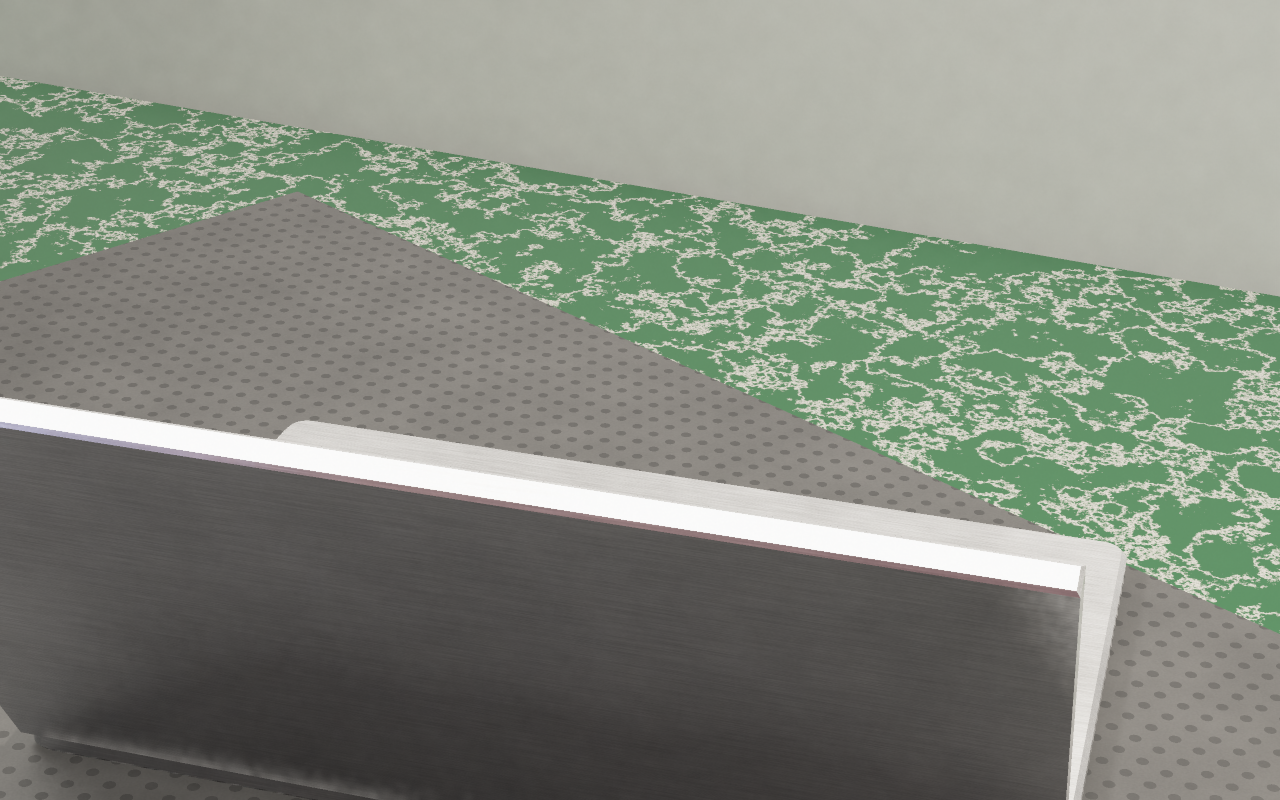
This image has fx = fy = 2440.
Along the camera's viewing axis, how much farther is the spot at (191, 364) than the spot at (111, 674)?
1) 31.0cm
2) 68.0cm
1)
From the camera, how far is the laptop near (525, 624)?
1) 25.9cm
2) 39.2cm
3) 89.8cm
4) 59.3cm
4)
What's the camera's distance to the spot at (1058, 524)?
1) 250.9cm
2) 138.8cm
1)
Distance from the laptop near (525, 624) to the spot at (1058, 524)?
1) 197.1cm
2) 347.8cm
1)
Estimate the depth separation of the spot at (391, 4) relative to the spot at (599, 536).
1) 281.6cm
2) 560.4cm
1)
